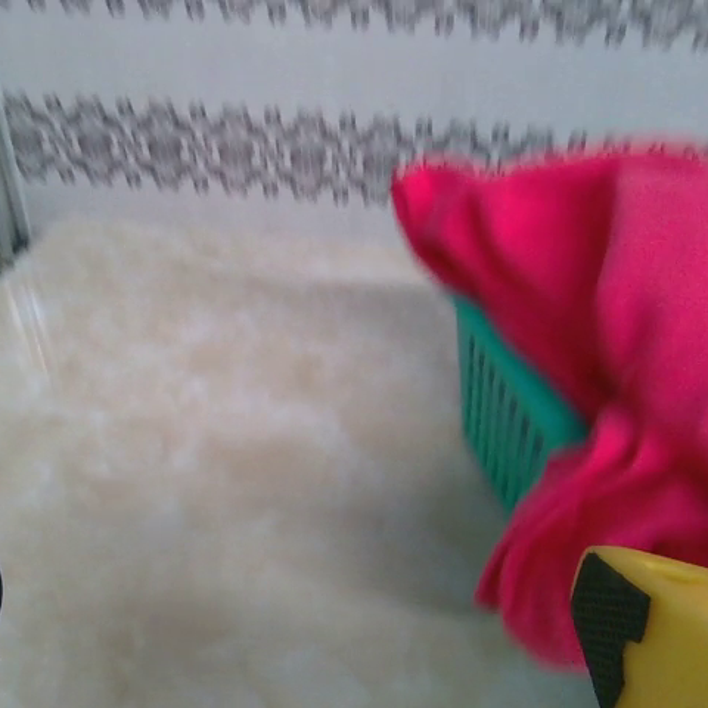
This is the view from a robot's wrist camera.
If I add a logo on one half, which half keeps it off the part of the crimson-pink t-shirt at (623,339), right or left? Left
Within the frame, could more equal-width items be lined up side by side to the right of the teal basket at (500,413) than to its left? No
